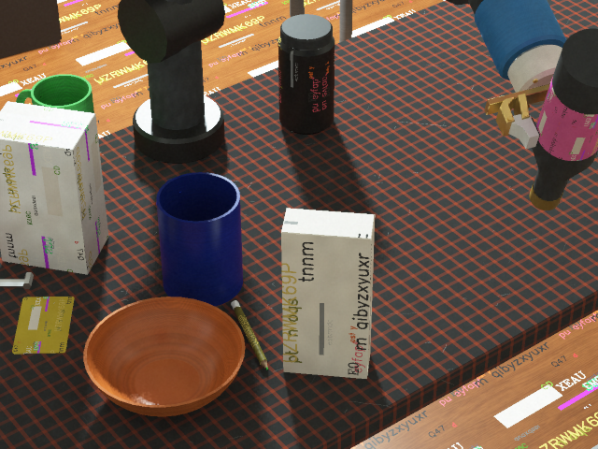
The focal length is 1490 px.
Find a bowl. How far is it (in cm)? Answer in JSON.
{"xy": [164, 355], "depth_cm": 148.9}
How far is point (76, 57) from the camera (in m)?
3.290
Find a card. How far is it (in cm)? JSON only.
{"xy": [43, 325], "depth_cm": 153.1}
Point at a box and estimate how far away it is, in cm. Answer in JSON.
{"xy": [327, 292], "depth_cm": 140.4}
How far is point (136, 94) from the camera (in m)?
3.172
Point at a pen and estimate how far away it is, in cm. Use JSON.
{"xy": [249, 334], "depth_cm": 150.9}
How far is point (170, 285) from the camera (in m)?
1.552
